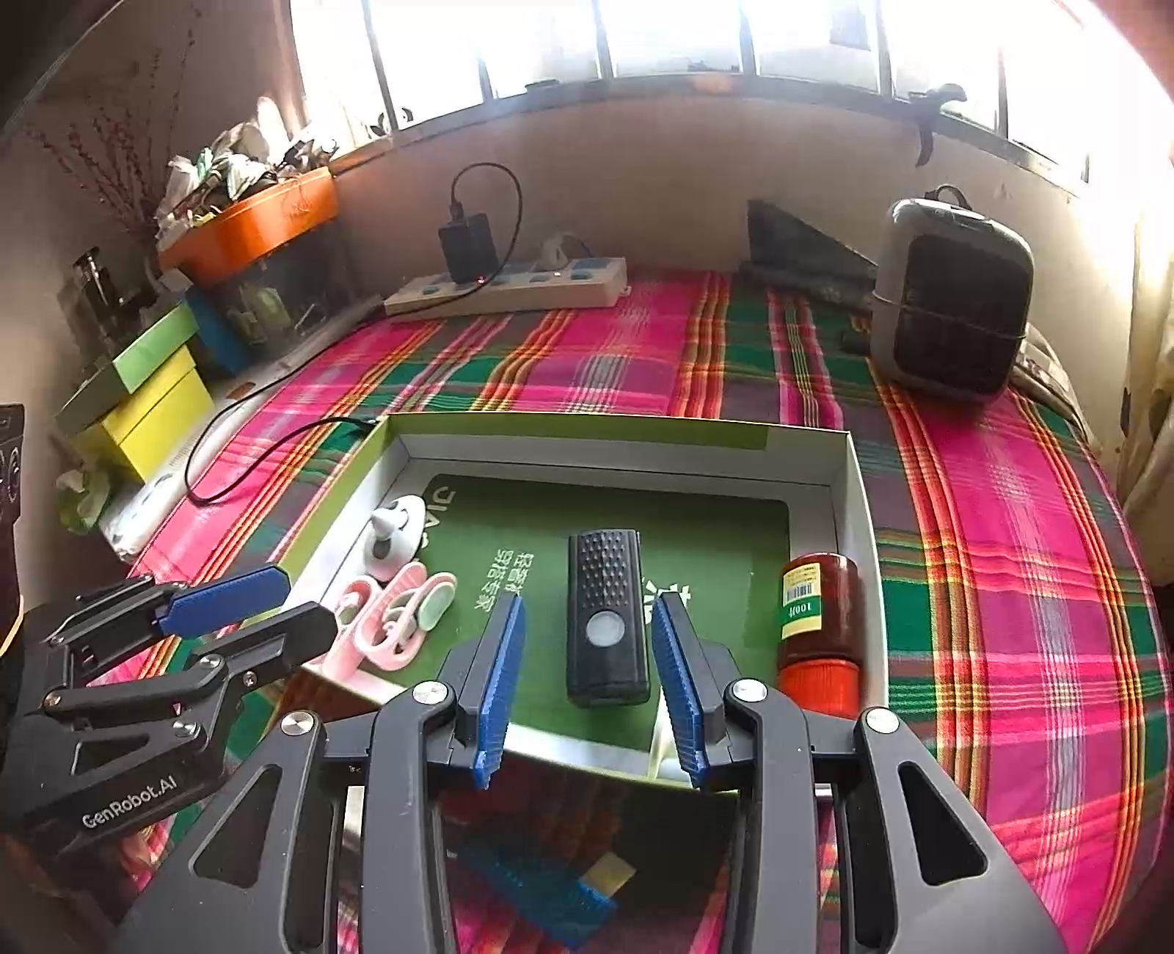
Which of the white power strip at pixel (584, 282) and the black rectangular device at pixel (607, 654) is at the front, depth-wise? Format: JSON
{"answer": "black rectangular device"}
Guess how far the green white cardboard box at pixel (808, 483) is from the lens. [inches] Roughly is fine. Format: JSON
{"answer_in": 8}
